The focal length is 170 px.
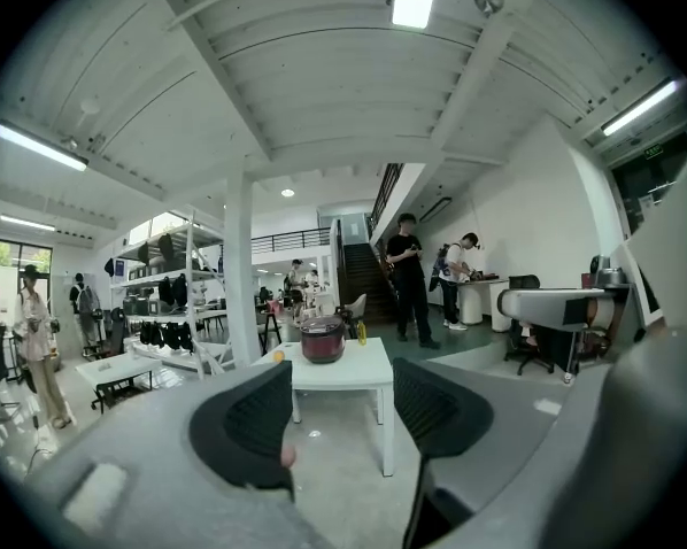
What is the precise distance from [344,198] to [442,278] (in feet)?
17.36

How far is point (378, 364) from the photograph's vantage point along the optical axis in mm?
827

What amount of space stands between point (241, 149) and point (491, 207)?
12.092 ft

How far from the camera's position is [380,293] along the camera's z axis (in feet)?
15.30

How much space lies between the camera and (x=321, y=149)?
1.72m

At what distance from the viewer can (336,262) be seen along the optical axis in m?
3.57

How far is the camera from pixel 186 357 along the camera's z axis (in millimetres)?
1249

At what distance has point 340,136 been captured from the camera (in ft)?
5.50

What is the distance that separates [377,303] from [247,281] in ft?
10.94

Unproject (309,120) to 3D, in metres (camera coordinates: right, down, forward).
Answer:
(-0.339, -1.589, 1.408)

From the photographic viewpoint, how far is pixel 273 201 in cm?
653.7

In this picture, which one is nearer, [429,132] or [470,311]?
[429,132]

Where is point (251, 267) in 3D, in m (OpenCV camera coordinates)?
(-1.059, -0.087, 1.838)

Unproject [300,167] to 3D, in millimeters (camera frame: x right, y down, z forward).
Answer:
(-506, -1280, 1831)

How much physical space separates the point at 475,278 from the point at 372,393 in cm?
247.0

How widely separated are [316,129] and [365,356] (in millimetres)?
2187

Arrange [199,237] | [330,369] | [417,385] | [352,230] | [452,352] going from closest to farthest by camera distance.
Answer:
[417,385] < [330,369] < [199,237] < [452,352] < [352,230]

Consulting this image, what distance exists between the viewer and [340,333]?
92.6cm

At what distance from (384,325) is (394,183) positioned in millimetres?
3135

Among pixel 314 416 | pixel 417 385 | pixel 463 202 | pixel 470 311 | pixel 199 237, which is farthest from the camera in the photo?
pixel 463 202

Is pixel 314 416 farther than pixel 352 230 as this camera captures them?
No

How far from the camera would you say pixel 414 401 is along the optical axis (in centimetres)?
6.9
